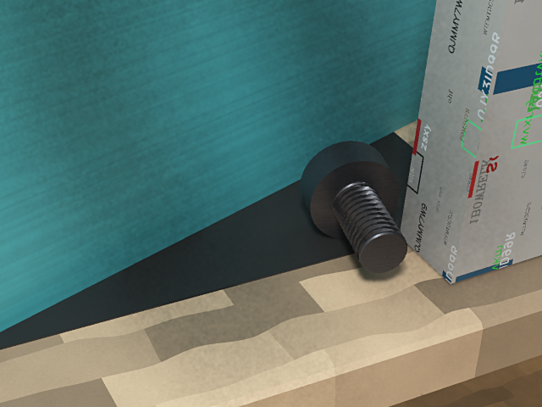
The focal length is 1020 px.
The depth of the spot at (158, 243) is 41.1 cm.
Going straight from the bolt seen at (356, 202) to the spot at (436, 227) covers 3.4 cm.
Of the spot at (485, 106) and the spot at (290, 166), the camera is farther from the spot at (290, 166).
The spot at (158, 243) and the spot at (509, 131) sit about 14.4 cm from each other.
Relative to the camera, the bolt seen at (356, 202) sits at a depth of 40.4 cm.
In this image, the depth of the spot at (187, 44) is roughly 37.4 cm.
